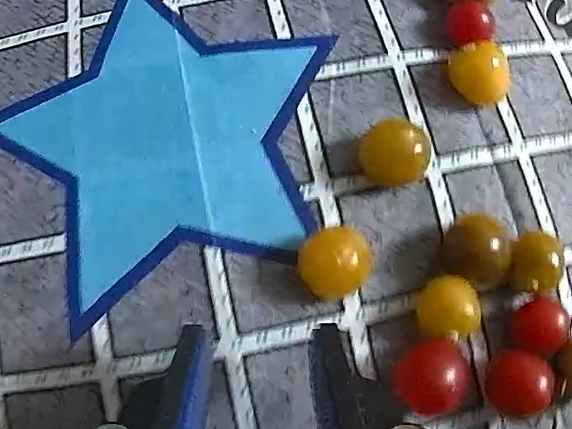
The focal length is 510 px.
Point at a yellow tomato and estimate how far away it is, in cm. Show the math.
Location: (335, 261)
Edge pixels: (303, 285), (369, 240)
Size in the image = sqrt((369 - 303)**2 + (285 - 240)**2) = 80 px
Actual size ~ 2.3 cm
Depth = focal length * actual size / size in the image = 510 * 2.3 / 80 = 14.7 cm
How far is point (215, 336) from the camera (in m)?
0.151
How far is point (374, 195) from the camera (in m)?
0.166
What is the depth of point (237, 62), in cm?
17.9
